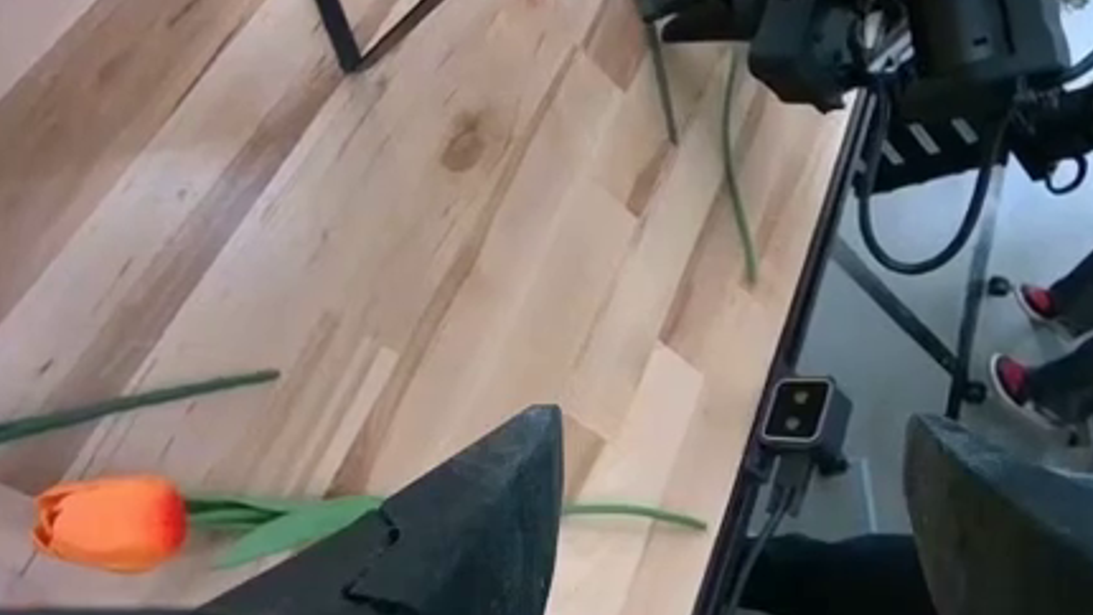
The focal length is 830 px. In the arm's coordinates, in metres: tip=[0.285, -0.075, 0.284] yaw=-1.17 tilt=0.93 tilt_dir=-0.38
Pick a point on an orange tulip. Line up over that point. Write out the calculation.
Orange tulip: at (113, 519)
Going straight down, the gripper lands at: (185, 500)
Offset right in the picture ≈ -0.027 m
Offset up in the picture ≈ -0.007 m
Picture right, in the arm's axes = (cos(yaw), sin(yaw)) = (cos(-1.17), sin(-1.17)) = (0.390, -0.921)
Picture up, in the arm's axes = (-sin(yaw), cos(yaw)) = (0.921, 0.390)
Move = offset right · picture right + offset up · picture up = -0.027 · (0.390, -0.921) + (-0.007) · (0.921, 0.390) = (-0.017, 0.022) m
New position = tip + move = (0.285, -0.075) + (-0.017, 0.022) = (0.268, -0.053) m
Distance to move = √((-0.017)² + 0.022²) = 0.028 m
Lined up before moving (within 0.02 m)? 0.028 ≥ 0.02, so no
